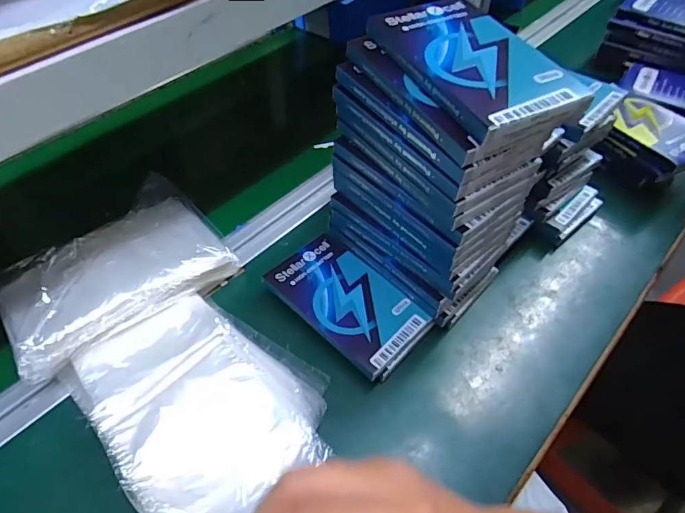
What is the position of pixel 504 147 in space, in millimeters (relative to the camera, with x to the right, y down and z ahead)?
(95, -64, 264)

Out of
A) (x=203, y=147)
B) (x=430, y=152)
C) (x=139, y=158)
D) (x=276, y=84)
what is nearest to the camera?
(x=430, y=152)

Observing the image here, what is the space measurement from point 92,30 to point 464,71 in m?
0.224

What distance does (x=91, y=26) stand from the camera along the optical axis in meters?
0.263

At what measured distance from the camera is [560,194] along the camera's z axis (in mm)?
429

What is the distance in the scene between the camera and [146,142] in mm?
615

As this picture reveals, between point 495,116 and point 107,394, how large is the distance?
1.048 ft

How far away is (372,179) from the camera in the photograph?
0.341 m

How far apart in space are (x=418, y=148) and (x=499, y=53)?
0.077 meters

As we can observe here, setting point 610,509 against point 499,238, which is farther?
point 610,509

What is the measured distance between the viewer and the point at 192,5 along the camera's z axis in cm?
29.6

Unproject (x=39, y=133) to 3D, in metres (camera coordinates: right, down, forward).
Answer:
(-0.185, -0.075, 0.266)

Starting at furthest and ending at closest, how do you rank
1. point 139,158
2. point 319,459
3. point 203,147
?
1. point 203,147
2. point 139,158
3. point 319,459

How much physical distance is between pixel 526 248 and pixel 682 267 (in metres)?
0.352

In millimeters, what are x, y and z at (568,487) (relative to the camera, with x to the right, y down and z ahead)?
(452, 464, 874)

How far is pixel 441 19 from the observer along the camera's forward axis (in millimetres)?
305

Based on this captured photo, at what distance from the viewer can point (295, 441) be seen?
0.312 metres

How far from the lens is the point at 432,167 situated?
0.916ft

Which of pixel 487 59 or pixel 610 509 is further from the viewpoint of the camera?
pixel 610 509

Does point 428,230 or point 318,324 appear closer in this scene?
point 428,230

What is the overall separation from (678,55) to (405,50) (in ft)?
1.657

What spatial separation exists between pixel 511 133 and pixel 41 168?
1.723 feet

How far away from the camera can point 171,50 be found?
0.305 meters
